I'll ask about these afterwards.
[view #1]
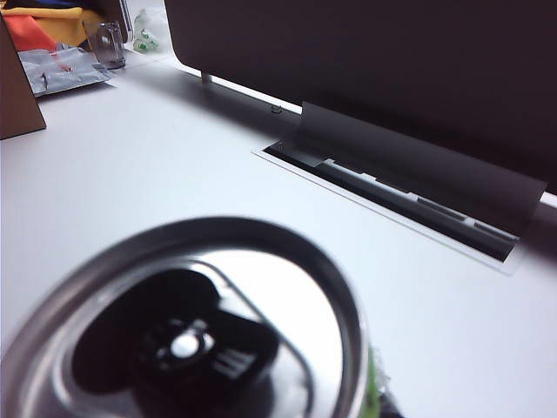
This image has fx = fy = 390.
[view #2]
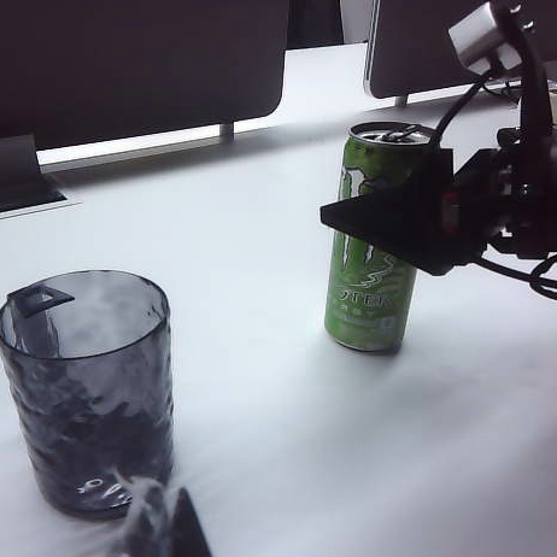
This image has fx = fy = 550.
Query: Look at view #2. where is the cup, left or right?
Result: Left.
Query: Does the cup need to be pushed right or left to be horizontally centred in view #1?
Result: Right.
